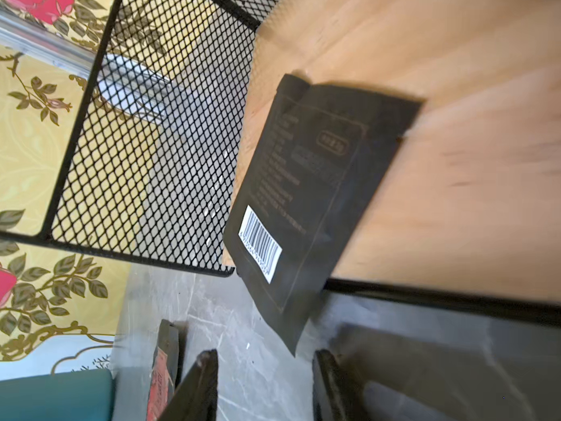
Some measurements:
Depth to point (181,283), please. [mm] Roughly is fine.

Approximately 227 millimetres.

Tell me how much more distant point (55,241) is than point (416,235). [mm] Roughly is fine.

Estimated 41 millimetres.

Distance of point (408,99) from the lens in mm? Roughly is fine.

78 millimetres or so.

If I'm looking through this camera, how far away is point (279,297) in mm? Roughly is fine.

About 107 millimetres.

